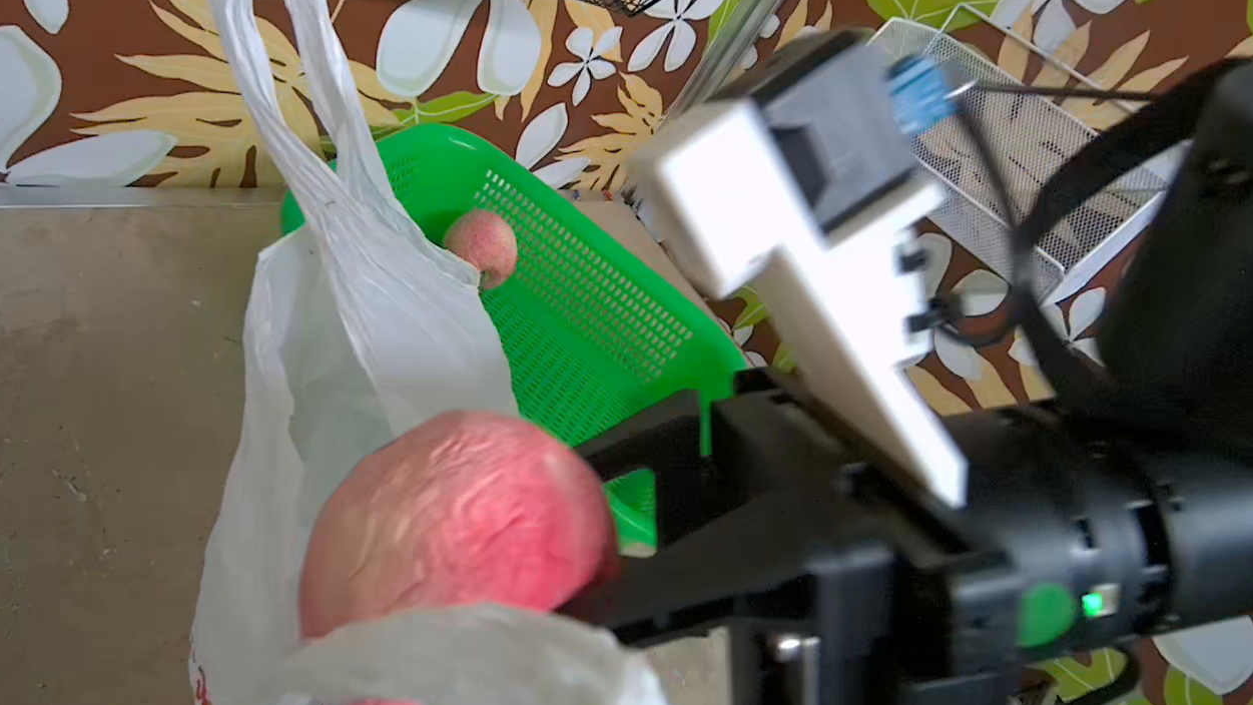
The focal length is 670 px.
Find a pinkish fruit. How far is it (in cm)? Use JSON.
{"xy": [483, 240], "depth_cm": 61.2}
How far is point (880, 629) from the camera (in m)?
0.13
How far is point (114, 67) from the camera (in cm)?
48.5
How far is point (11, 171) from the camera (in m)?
0.50
